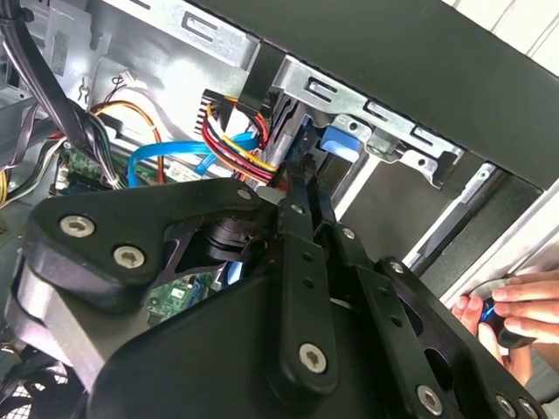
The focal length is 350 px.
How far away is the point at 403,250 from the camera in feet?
0.585

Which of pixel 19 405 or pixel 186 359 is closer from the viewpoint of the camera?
pixel 186 359

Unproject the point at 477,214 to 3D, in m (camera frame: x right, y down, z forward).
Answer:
(0.086, 0.003, 0.149)

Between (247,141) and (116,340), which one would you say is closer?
(116,340)

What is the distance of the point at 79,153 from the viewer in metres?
0.298

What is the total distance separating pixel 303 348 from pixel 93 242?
4.5 cm

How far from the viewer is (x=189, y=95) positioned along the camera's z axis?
0.953 ft

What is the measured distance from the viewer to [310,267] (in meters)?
0.087

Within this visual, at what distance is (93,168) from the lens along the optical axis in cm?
30.5

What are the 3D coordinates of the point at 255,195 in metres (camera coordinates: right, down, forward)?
(-0.007, -0.004, 0.115)

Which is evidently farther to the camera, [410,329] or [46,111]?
[46,111]

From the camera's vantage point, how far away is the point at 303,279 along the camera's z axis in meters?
0.081

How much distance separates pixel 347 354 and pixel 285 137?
10.4cm

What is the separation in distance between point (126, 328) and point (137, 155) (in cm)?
12.8

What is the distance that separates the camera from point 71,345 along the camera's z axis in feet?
0.209

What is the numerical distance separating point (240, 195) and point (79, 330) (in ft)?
0.196

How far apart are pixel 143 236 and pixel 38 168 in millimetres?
295

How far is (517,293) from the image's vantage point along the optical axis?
0.359m

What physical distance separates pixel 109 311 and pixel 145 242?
1.5 cm

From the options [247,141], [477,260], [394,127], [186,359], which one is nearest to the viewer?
[186,359]

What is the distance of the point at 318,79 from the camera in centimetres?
12.5

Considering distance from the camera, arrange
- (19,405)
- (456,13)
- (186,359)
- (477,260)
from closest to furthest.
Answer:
(186,359)
(456,13)
(477,260)
(19,405)

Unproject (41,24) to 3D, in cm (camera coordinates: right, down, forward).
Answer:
(-15.1, -11.8, 21.9)
